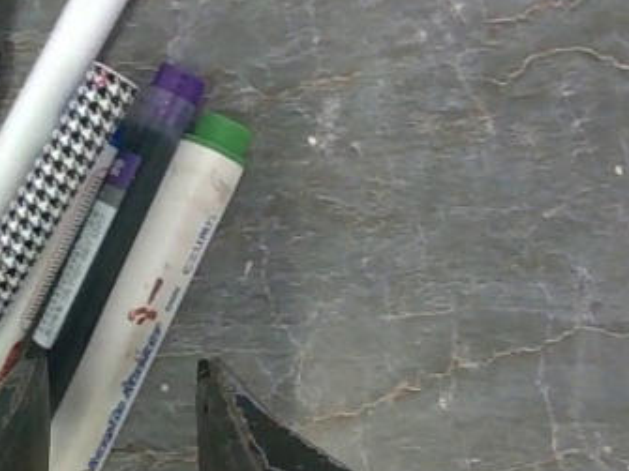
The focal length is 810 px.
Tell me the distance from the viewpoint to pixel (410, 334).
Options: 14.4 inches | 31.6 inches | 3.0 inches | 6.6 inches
6.6 inches
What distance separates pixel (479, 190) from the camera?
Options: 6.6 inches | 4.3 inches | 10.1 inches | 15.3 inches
6.6 inches
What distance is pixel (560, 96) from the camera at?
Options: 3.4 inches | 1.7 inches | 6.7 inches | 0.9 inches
6.7 inches
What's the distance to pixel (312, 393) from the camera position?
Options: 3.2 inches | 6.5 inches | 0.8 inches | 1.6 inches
6.5 inches
